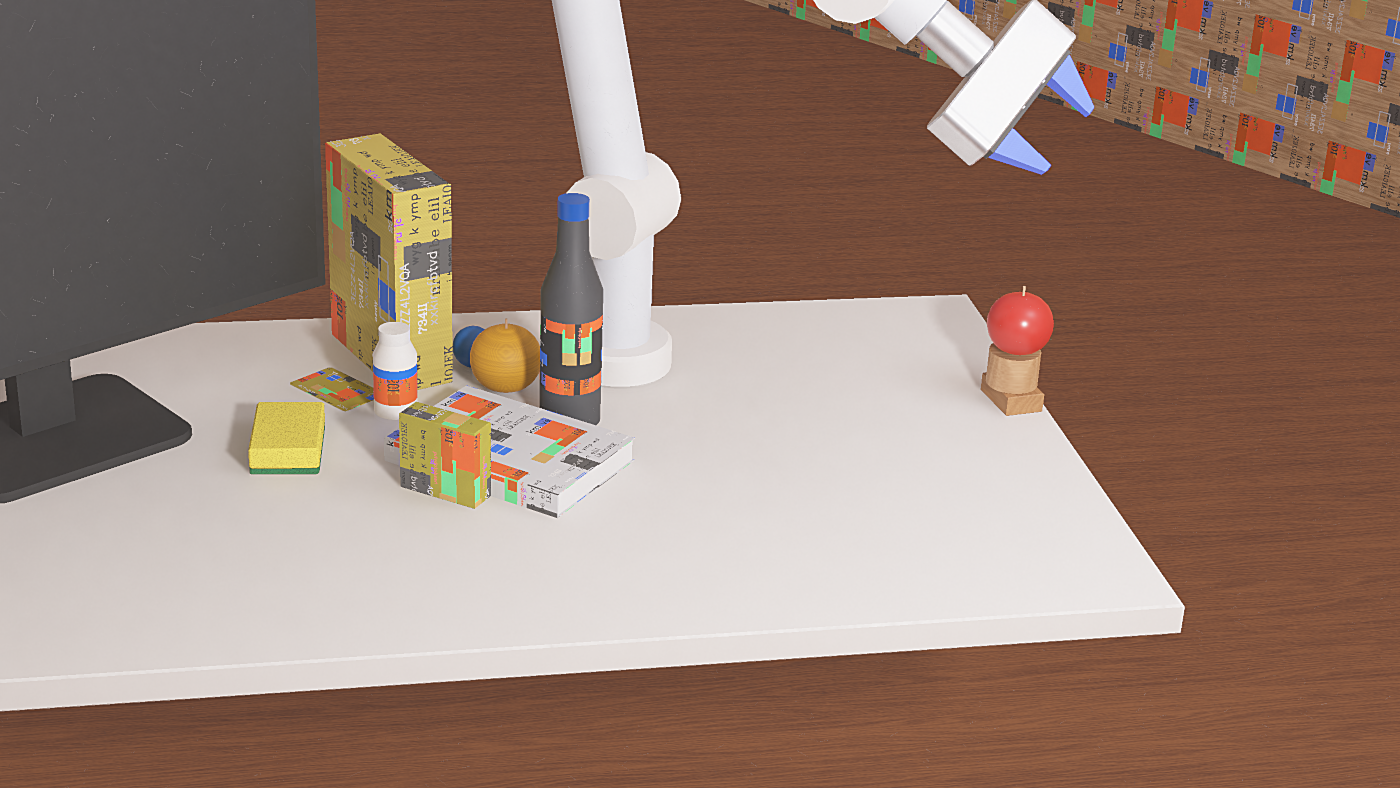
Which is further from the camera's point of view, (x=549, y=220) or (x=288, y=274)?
(x=549, y=220)

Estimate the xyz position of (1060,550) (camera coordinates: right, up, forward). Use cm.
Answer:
(32.3, -14.0, 200.2)

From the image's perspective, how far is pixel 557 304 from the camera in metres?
2.11

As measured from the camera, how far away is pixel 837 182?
15.587 feet

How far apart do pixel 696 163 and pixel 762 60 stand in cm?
74.7

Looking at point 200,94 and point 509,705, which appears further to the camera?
point 509,705

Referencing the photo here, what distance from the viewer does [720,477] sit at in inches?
82.55

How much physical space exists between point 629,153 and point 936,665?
1.18 m

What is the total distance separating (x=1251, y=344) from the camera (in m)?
4.10

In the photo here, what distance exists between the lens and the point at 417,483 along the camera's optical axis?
2.04 m

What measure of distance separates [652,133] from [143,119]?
9.762ft

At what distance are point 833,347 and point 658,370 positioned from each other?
0.21 meters

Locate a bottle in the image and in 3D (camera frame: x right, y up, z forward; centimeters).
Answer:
[394, 371], at (-29.4, 2.2, 215.0)

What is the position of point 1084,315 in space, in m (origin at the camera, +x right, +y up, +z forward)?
(0.721, 0.147, 4.185)

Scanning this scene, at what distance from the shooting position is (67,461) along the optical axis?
80.74 inches

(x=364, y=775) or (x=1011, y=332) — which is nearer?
(x=1011, y=332)

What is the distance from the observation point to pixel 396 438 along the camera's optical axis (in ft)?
6.85

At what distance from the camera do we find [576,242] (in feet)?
6.87
